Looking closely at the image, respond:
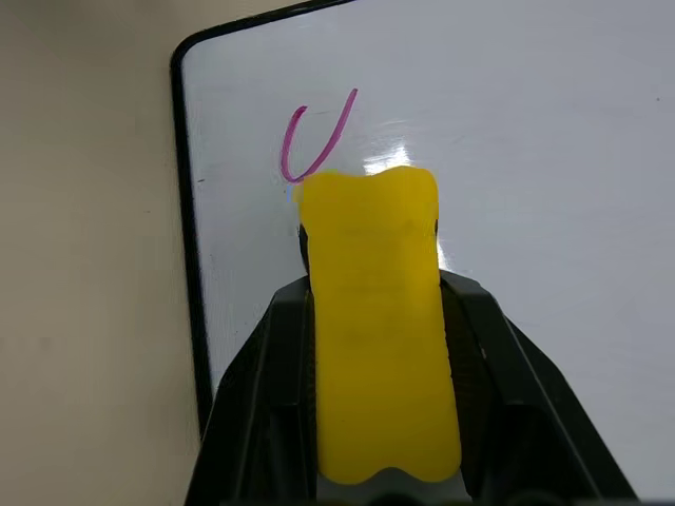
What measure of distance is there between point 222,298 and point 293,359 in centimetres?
6.2

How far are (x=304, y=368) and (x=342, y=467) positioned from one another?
0.87 inches

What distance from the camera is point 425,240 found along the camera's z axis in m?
0.088

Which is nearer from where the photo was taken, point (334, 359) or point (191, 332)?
point (334, 359)

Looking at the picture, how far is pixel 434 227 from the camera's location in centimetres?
9.1

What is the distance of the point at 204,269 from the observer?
0.412ft

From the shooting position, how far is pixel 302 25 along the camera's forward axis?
144 millimetres

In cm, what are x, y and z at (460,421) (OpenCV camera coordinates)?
(2.3, 3.0, 7.3)

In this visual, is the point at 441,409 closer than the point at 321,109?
Yes

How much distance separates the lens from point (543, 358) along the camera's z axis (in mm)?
67

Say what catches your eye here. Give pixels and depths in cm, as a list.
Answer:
- eraser (378,326): 8.0 cm
- drawing (286,151): 13.4 cm

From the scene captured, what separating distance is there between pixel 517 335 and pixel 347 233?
38 mm

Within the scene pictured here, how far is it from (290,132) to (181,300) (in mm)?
63

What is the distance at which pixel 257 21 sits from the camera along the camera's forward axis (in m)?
0.147

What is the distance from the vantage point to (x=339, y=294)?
8.2cm

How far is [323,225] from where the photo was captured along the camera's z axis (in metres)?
0.090

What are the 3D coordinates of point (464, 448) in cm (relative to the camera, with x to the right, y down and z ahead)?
(2.3, 3.4, 7.2)
